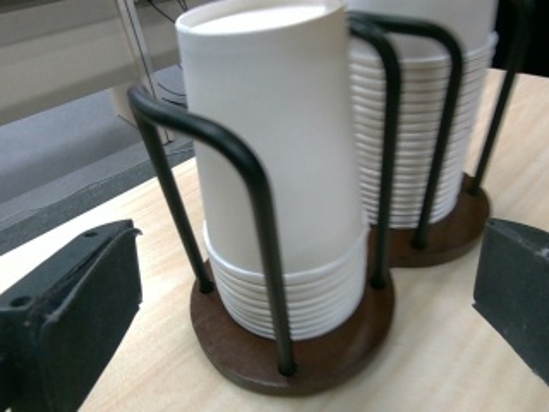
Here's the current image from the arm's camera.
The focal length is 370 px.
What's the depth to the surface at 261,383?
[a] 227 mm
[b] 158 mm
b
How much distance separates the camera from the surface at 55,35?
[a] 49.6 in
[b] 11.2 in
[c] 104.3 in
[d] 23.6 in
a
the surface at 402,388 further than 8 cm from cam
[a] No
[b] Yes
b
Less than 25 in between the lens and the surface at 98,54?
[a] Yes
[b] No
b
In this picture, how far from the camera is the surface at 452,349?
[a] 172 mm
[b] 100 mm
a
